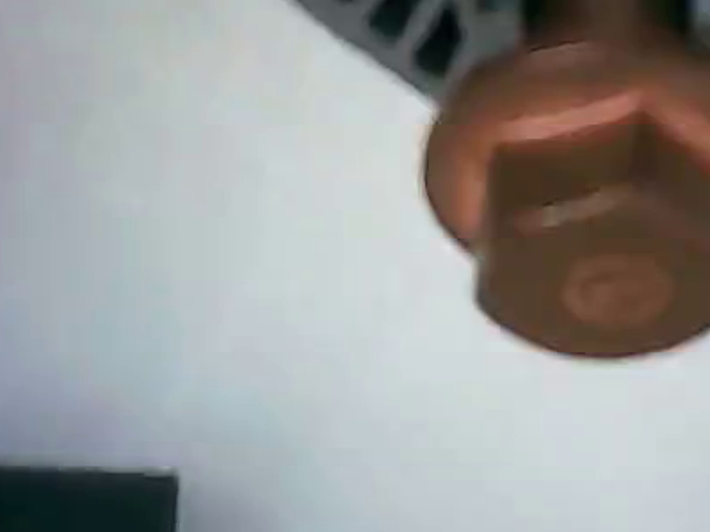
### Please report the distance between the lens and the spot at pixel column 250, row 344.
25.8 cm

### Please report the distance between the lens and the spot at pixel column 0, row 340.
27.2 cm

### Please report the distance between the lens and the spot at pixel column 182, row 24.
23.6 cm

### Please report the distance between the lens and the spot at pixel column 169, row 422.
27.1 cm

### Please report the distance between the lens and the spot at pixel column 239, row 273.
25.3 cm

